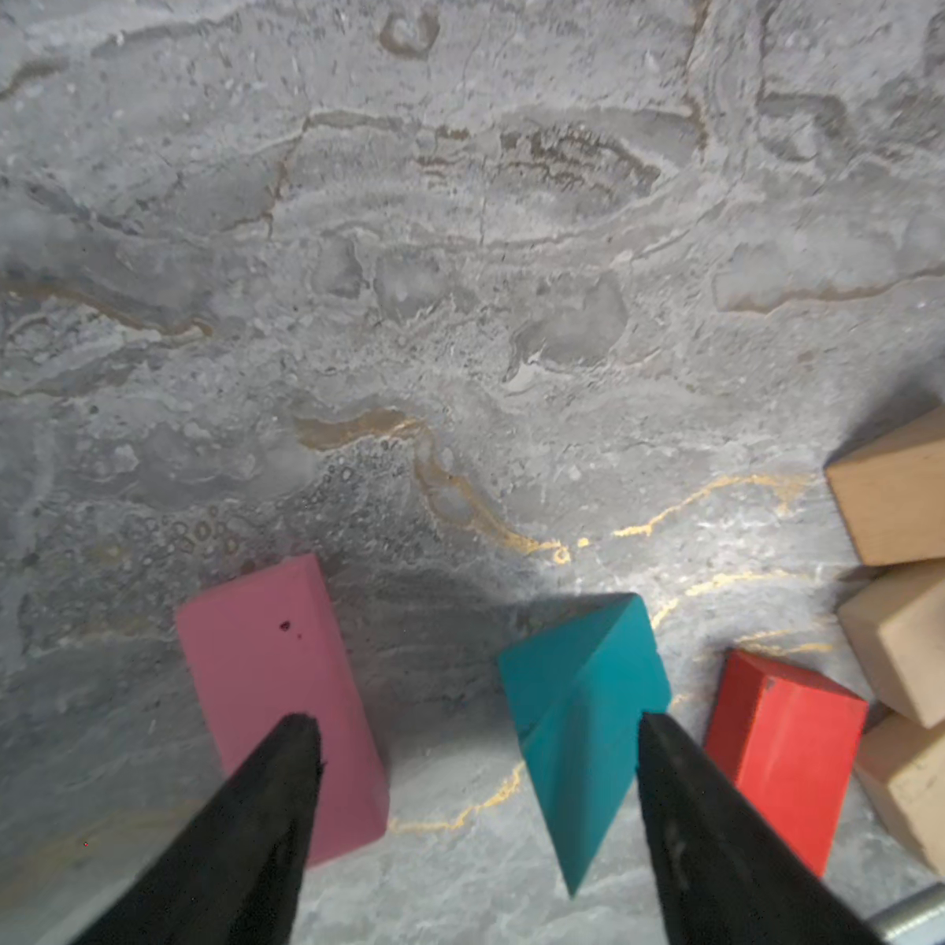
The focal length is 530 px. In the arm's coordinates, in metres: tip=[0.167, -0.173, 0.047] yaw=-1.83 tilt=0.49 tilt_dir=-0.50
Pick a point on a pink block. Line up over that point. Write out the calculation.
Pink block: at (257, 631)
Where the gripper would land: (461, 660)
Gap right in the image ≈ -0.046 m
Gap up in the image ≈ 0.013 m
Image right, in the arm's axes = (cos(yaw), sin(yaw)) = (cos(-1.83), sin(-1.83)) = (-0.256, -0.967)
Image up, in the arm's axes = (-sin(yaw), cos(yaw)) = (0.967, -0.256)
Move = gap right * image right + gap up * image up = -0.046 * (-0.256, -0.967) + 0.013 * (0.967, -0.256) = (0.024, 0.041) m
Goal = tip + move = (0.167, -0.173) + (0.024, 0.041) = (0.191, -0.132) m
Length of the move = sqrt(0.024^2 + 0.041^2) = 0.048 m
Lined up already (within 0.02 m)? 0.048 >= 0.02, so no
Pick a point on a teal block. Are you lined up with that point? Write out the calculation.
Teal block: at (583, 677)
Where the gripper would land: (461, 660)
Gap right in the image ≈ 0.024 m
Gap up in the image ≈ 0.004 m
Image right, in the arm's axes = (cos(yaw), sin(yaw)) = (cos(-1.83), sin(-1.83)) = (-0.256, -0.967)
Image up, in the arm's axes = (-sin(yaw), cos(yaw)) = (0.967, -0.256)
Move = gap right * image right + gap up * image up = 0.024 * (-0.256, -0.967) + 0.004 * (0.967, -0.256) = (-0.002, -0.024) m
Goal = tip + move = (0.167, -0.173) + (-0.002, -0.024) = (0.165, -0.197) m
Length of the move = sqrt((-0.002)^2 + (-0.024)^2) = 0.024 m
Lined up (within 0.02 m)? 0.024 >= 0.02, so no
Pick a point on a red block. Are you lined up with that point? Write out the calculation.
Red block: at (787, 720)
Where the gripper would land: (461, 660)
Gap right in the image ≈ 0.078 m
Gap up in the image ≈ -0.012 m
Image right, in the arm's axes = (cos(yaw), sin(yaw)) = (cos(-1.83), sin(-1.83)) = (-0.256, -0.967)
Image up, in the arm's axes = (-sin(yaw), cos(yaw)) = (0.967, -0.256)
Move = gap right * image right + gap up * image up = 0.078 * (-0.256, -0.967) + (-0.012) * (0.967, -0.256) = (-0.032, -0.072) m
Goal = tip + move = (0.167, -0.173) + (-0.032, -0.072) = (0.135, -0.245) m
Length of the move = sqrt((-0.032)^2 + (-0.072)^2) = 0.079 m
Lined up (within 0.02 m)? 0.079 >= 0.02, so no
